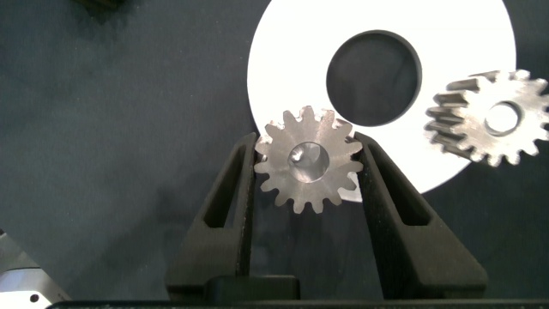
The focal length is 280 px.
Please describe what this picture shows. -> A black gripper holds a toothed metal gear above a dark surface, with a flat white disc and a second metal gear nearby.
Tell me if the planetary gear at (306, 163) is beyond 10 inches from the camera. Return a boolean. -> False
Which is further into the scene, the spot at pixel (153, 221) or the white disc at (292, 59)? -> spot at pixel (153, 221)
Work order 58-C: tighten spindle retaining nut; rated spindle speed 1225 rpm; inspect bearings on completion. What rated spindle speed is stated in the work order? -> 1225 rpm
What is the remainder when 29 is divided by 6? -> The remainder is 5.
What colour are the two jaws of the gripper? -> Black
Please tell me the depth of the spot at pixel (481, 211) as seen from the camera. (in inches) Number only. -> 6.3
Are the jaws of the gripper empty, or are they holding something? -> Holding something
